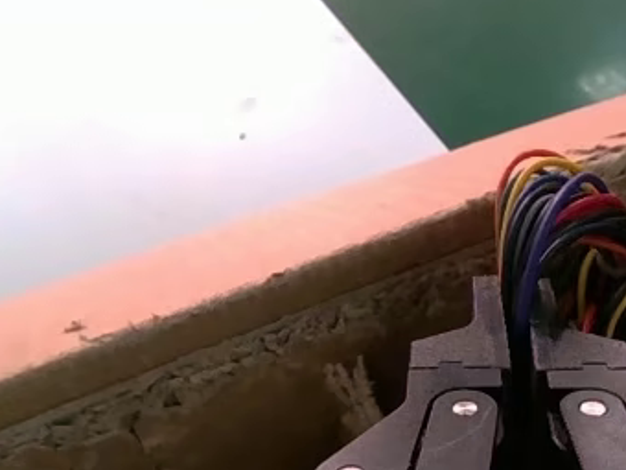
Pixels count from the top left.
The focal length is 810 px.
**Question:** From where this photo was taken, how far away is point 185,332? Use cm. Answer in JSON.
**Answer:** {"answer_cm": 17.2}

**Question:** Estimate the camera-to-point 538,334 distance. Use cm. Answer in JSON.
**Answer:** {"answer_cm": 13.3}

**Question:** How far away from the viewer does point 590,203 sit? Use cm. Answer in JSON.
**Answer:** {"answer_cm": 15.0}

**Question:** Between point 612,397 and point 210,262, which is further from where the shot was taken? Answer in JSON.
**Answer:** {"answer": "point 210,262"}

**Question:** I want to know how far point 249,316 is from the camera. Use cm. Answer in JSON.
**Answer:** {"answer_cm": 17.4}

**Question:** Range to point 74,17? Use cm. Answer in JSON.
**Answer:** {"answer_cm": 71.5}

